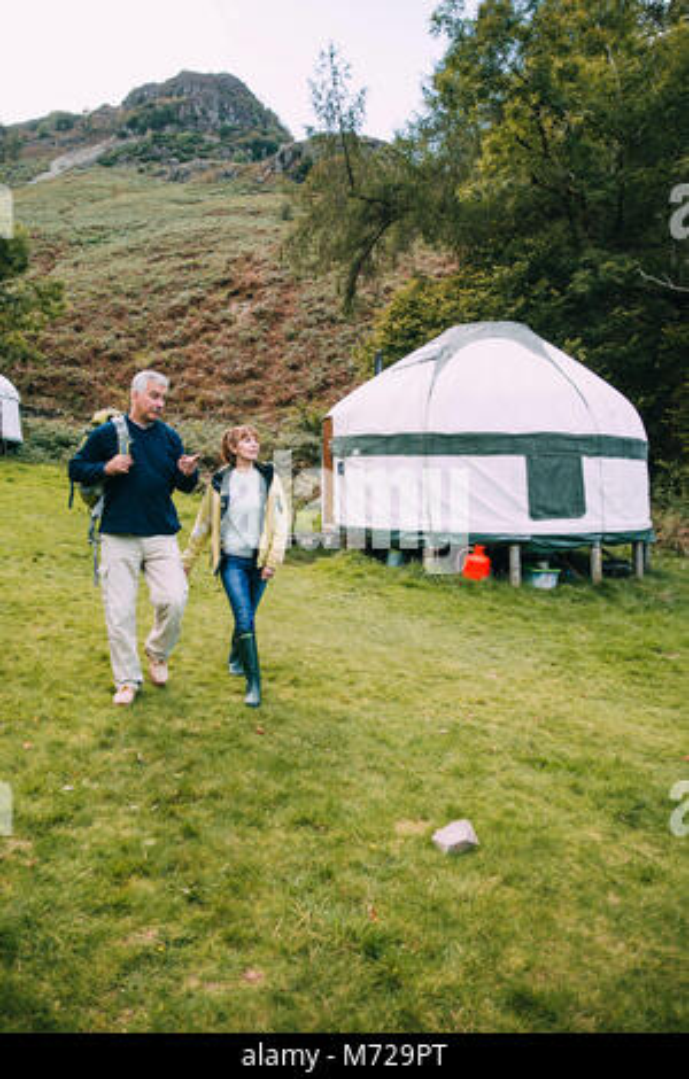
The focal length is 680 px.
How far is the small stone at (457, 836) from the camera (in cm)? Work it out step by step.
Edge pixels: (431, 837), (477, 837)
Real size: about 21.7 cm
Size in pixels = 477 - 431 = 46 px
Depth = focal length * real size / size in pixels = 680 * 21.7 / 46 = 320.8 cm
